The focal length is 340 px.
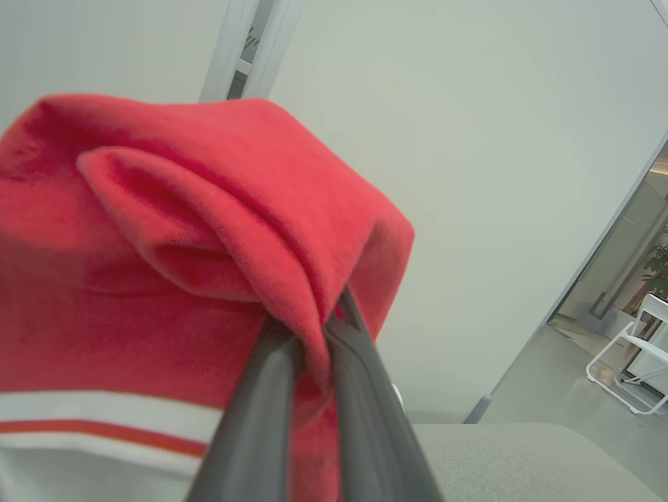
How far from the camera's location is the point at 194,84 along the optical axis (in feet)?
1.49

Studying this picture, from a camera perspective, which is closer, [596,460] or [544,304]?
[596,460]

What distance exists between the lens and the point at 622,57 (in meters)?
0.75

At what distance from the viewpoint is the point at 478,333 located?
0.96 metres

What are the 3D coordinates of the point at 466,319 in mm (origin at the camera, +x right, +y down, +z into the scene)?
(337, 174, 911)

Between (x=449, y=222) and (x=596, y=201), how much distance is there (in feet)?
1.52

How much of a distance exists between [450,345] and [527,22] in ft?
2.37

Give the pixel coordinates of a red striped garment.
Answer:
[135,266]

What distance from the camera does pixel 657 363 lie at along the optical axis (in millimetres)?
2962

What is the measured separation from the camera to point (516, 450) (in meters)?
0.60

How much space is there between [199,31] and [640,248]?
188.52 inches

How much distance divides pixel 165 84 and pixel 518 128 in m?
0.66

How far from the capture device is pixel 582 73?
72.2cm

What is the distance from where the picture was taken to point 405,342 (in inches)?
33.68

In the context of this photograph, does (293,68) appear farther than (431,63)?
No

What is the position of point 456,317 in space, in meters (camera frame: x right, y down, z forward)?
(0.303, 0.165, 0.889)

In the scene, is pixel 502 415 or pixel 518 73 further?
pixel 502 415

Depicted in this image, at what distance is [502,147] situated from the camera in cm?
72.0
